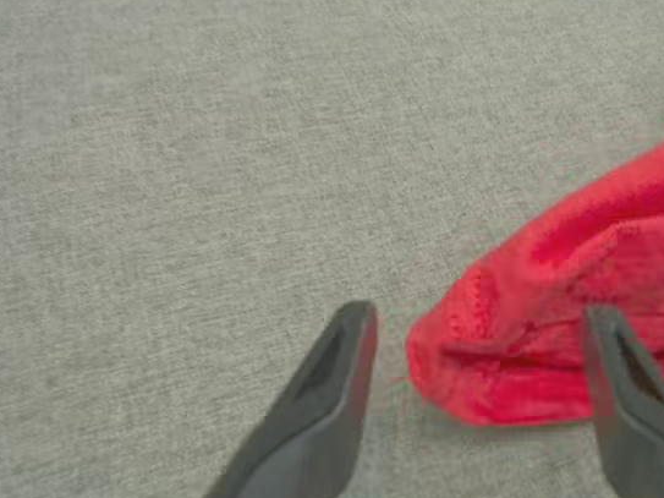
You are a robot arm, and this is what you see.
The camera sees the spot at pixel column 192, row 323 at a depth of 15.5 centimeters.
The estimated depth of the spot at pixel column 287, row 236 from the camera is 16.9 centimeters.
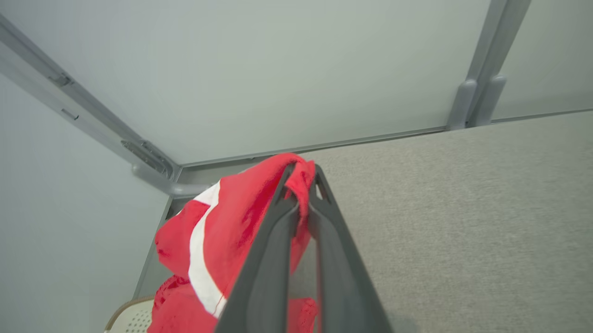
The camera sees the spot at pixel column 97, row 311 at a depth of 52.0 centimeters.
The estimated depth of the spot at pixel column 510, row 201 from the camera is 24.5 centimeters.
